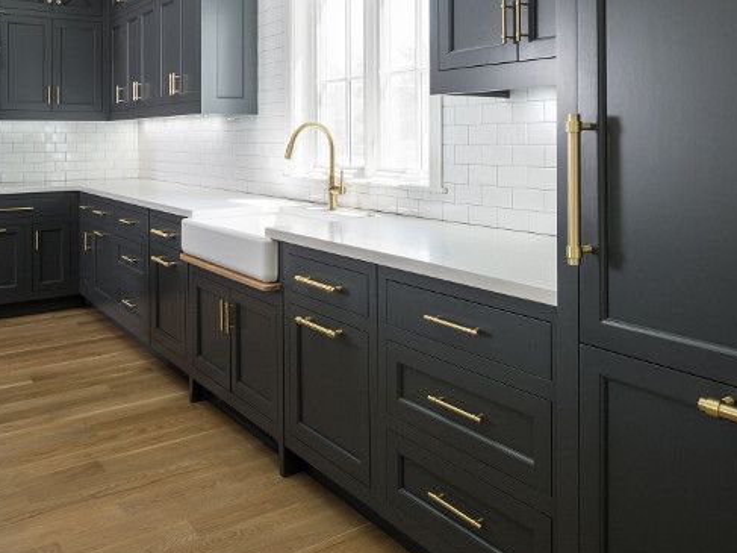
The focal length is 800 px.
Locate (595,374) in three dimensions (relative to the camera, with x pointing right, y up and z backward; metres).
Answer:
(0.46, -0.20, -1.59)

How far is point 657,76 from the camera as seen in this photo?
4.57 feet

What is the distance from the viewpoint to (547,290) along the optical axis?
5.63 ft

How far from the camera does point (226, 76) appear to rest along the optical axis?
180 inches

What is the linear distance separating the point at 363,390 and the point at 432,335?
0.43 m

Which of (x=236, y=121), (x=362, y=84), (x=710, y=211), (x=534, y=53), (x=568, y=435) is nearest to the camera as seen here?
(x=710, y=211)

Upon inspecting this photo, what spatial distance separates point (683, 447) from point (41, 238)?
210 inches

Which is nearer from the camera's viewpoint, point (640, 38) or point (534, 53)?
point (640, 38)

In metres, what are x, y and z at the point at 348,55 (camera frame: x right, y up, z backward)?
(-0.10, 1.09, -3.94)

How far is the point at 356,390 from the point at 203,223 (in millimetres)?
1319

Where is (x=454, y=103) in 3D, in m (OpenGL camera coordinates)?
(0.33, 0.66, -3.06)

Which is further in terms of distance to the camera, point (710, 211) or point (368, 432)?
point (368, 432)

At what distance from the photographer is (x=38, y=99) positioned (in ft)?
19.9

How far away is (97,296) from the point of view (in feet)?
18.2

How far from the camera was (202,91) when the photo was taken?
4.52 meters

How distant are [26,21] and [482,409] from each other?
17.4ft

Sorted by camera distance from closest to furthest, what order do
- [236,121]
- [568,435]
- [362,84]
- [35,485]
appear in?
[568,435], [35,485], [362,84], [236,121]

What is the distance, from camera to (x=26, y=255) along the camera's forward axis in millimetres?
5820

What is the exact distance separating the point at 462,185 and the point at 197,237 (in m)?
1.22

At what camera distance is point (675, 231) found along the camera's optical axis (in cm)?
139

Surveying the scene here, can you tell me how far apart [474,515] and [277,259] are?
50.0 inches

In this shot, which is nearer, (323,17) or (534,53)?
(534,53)

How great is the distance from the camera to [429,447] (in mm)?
2206
